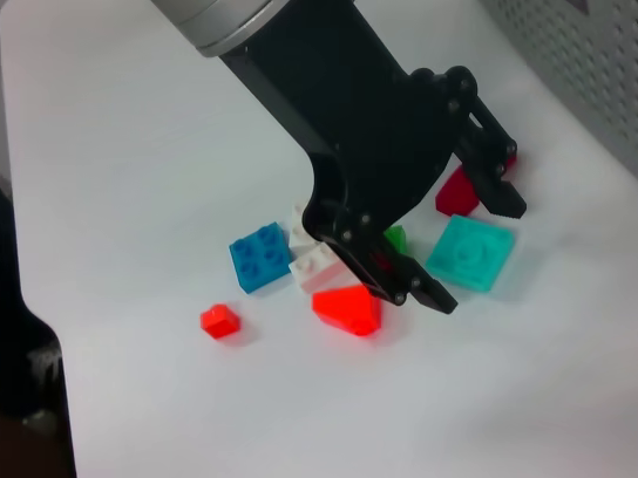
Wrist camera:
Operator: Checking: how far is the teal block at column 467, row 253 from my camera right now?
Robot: 34.2 centimetres
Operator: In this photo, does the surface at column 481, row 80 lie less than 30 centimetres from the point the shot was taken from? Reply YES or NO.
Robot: NO
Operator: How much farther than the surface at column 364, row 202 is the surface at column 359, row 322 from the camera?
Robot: 9.2 centimetres
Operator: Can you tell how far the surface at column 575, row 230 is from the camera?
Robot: 33.7 centimetres
